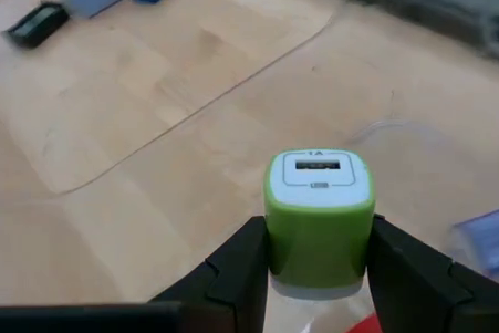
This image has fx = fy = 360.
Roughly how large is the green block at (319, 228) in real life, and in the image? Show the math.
Actual size ≈ 4.2 cm
Edge pixels: (319, 148), (319, 299)
Size in the image = 299 - 148 = 151 px
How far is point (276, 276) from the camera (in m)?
0.097
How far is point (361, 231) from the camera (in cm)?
8.8
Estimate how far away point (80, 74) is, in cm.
32.0
